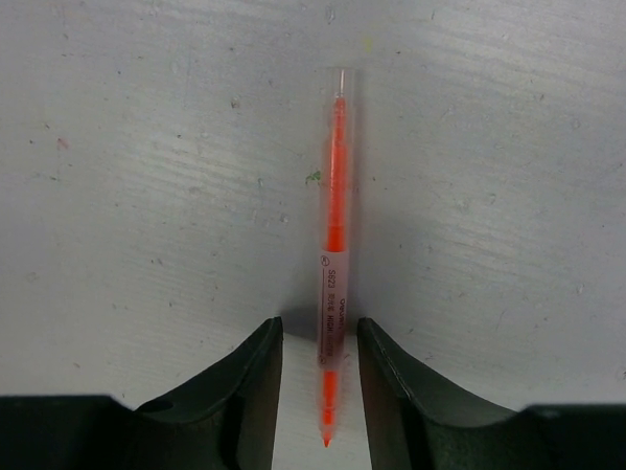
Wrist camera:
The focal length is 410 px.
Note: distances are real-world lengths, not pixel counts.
Q1. How much is the distance from the spot at pixel (x=215, y=288) to the spot at pixel (x=510, y=88)?
A1. ~11.5cm.

Q2. Farther one, the spot at pixel (x=510, y=88) or the spot at pixel (x=492, y=409)?
A2. The spot at pixel (x=510, y=88).

Q3. What depth would a depth sensor at the camera report for the spot at pixel (x=615, y=269)?
A3. ~12.8cm.

